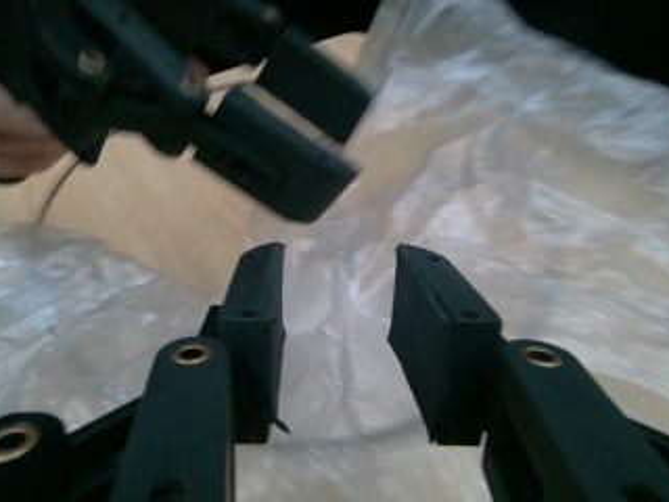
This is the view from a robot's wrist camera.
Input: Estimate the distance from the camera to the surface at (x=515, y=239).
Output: 36.1 cm
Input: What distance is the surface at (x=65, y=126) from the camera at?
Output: 9.5 cm
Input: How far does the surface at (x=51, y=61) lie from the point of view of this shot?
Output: 8.8 cm
